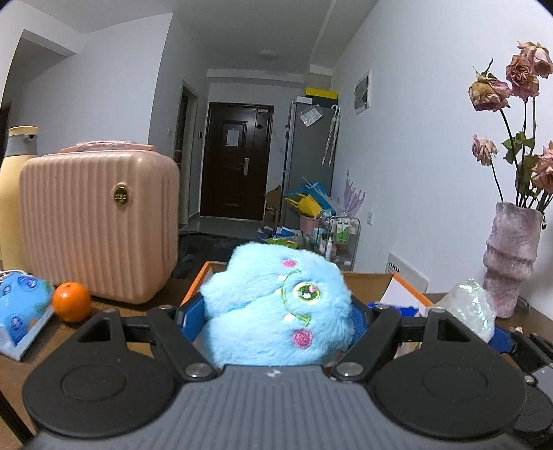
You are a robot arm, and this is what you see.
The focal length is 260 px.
(1) The spot at pixel [113, 267] or the spot at pixel [325, 281]: which one is farther away from the camera?
Solution: The spot at pixel [113, 267]
(2) Is the spot at pixel [283, 102] nearer to the point the photo was taken from than the spot at pixel [85, 129]?
Solution: No
(3) distance from camera to the spot at pixel [430, 335]?
Solution: Approximately 7 centimetres
(4) depth of the spot at pixel [383, 115]
Solution: Approximately 158 centimetres
(5) Tell me how far into the scene the spot at pixel [93, 73] sits, measured from the camera.
Solution: Approximately 202 centimetres
(6) dist the spot at pixel [430, 335] to the spot at pixel [283, 102]?
Solution: Approximately 485 centimetres
(7) Please give distance of the spot at pixel [113, 267] from the spot at pixel [325, 281].
Solution: Approximately 34 centimetres
